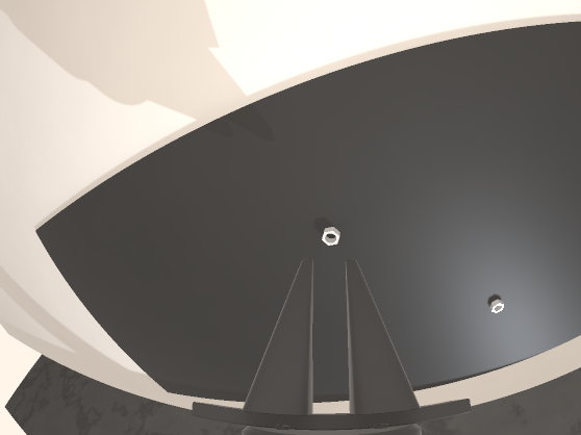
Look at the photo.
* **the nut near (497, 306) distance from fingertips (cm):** 15.6
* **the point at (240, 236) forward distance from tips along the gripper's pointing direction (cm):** 3.6
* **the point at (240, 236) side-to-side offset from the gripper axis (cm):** 5.9 to the left
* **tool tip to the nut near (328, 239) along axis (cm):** 3.0
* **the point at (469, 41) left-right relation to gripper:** right
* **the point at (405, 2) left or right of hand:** right
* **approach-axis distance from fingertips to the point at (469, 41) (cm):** 7.3
